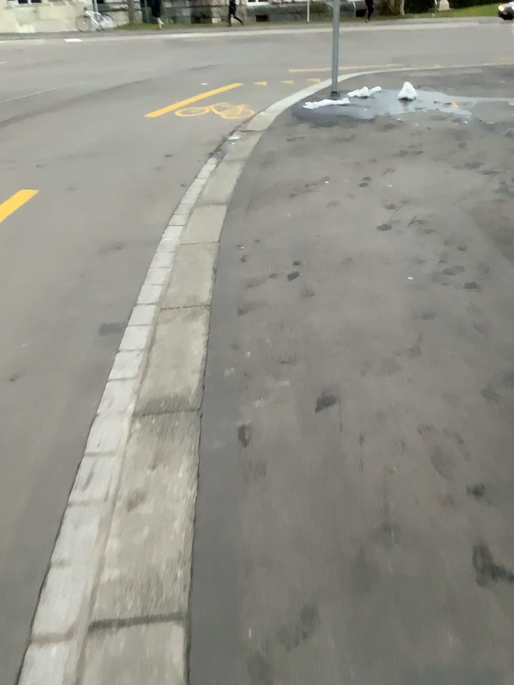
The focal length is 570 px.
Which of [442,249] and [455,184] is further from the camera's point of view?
[455,184]

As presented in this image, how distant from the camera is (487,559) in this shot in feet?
4.87

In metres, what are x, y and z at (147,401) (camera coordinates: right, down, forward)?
(-0.41, 0.25, 2.15)

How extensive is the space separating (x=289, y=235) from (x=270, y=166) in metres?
1.54

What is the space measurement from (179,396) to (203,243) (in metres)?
1.50

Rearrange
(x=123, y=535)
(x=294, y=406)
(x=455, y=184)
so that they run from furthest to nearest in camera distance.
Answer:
(x=455, y=184), (x=294, y=406), (x=123, y=535)

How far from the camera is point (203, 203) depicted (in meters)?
4.08

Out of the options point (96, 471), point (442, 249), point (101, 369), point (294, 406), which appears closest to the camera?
point (96, 471)

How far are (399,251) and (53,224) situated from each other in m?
2.29

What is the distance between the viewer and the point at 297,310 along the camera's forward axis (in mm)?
2660

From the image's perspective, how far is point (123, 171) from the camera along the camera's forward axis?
485 centimetres

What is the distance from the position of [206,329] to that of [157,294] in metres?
0.50

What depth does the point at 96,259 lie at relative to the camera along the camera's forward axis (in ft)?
11.0

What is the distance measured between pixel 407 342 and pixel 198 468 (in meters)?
1.07

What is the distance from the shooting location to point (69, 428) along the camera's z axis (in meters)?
2.07

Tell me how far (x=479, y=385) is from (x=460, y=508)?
62cm

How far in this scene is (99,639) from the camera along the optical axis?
54.3 inches

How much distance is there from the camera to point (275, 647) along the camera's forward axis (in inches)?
51.9

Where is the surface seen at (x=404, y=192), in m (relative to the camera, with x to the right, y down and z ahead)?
(1.07, -1.03, 4.07)

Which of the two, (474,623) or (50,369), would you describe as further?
(50,369)

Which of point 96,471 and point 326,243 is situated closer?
point 96,471

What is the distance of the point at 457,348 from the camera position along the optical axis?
234cm

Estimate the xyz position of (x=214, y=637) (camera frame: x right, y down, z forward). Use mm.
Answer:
(-100, 721, 1350)
